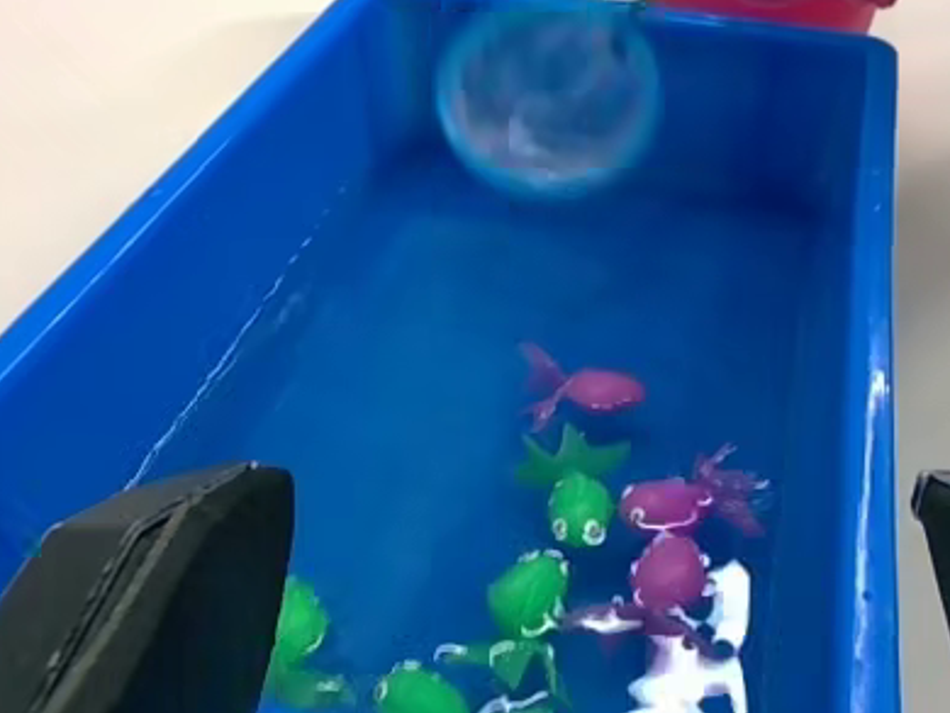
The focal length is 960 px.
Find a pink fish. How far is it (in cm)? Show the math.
Location: (595, 390)
Endpoints: (530, 386), (634, 378)
Size in the image = √((634 − 530)² + (386 − 378)²) = 104 px
Real size ≈ 3.1 cm
Depth = focal length × real size / size in the image = 960 × 3.1 / 104 = 28.6 cm
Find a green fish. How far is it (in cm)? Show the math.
Location: (546, 466)
Endpoints: (524, 459), (626, 445)
Size in the image = √((626 − 524)² + (459 − 445)²) = 103 px
Real size ≈ 2.7 cm
Depth = focal length × real size / size in the image = 960 × 2.7 / 103 = 25.2 cm
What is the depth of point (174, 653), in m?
0.066
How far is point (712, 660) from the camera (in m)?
0.214
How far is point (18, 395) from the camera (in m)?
0.198
